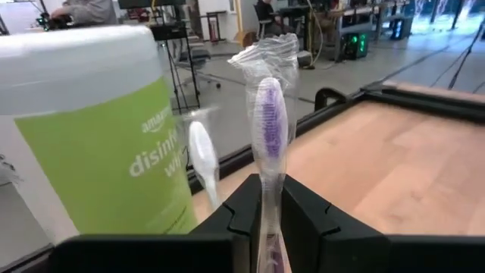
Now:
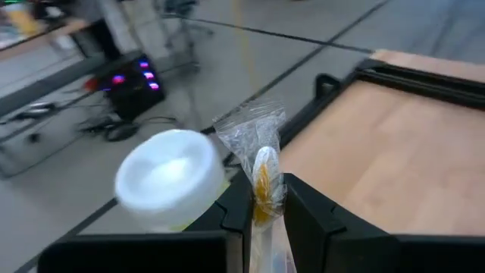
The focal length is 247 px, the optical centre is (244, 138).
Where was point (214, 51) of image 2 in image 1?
[218, 101]
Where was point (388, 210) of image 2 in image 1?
[416, 230]
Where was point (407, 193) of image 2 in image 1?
[441, 212]
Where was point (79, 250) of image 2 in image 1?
on the gripper
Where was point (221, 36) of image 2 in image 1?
[228, 90]
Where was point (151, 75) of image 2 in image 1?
hidden
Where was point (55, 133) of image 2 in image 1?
hidden
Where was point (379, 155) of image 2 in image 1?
[395, 167]
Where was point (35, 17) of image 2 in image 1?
hidden
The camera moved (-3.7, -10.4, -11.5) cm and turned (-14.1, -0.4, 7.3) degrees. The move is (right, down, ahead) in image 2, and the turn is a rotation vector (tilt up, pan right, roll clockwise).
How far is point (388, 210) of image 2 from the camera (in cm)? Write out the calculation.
In image 1: (416, 230)
Lens distortion: small
Corrected for the turn = (416, 230) rotated by (14.1, 0.4, -7.3) degrees = (416, 145)
Parallax in y = 145 - 210 = -65 px
Pixels from centre = 145 - 138 = 7 px
Depth = (focal length * move down - pixels from centre * move ahead) / parallax = (247 * (-10.4) - 7 * (-11.5)) / (-65) = (-2568.8 - (-80.5)) / (-65) = -2488.3 / (-65) = 38.3 cm
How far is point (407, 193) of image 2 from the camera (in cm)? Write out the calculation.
In image 1: (441, 212)
Lens distortion: small
Corrected for the turn = (441, 212) rotated by (14.1, 0.4, -7.3) degrees = (442, 125)
Parallax in y = 125 - 193 = -68 px
Pixels from centre = 125 - 138 = -13 px
Depth = (focal length * move down - pixels from centre * move ahead) / parallax = (247 * (-10.4) - (-13) * (-11.5)) / (-68) = (-2568.8 - 149.5) / (-68) = -2718.3 / (-68) = 40.0 cm
